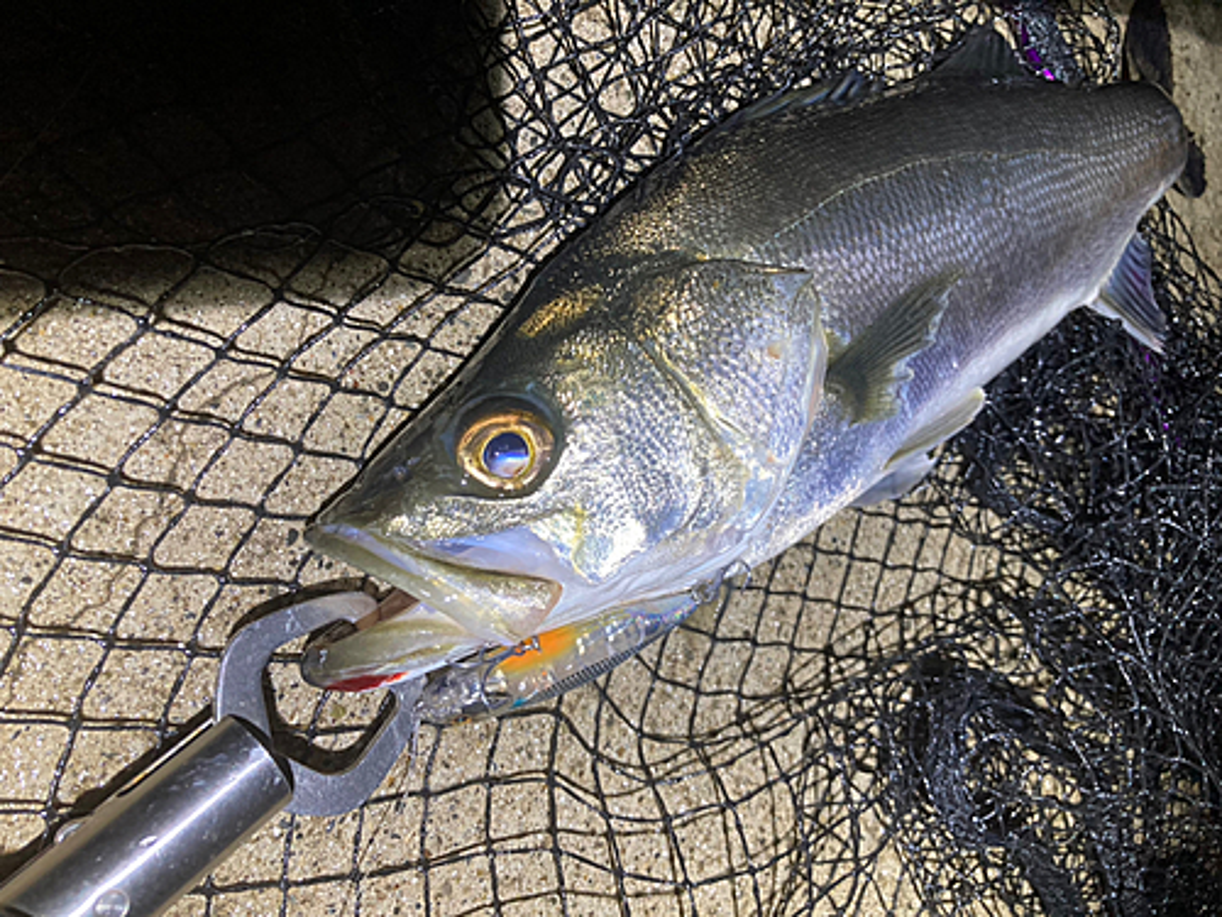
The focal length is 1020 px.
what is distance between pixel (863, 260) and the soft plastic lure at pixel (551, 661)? Approximately 153 millimeters.
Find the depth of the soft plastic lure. Approximately 310 millimeters.
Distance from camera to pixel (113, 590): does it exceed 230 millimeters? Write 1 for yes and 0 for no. 1
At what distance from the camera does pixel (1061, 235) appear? Approximately 346 millimeters.
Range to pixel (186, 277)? Approximately 319 millimeters.
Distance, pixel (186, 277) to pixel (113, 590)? Approximately 99 millimeters.
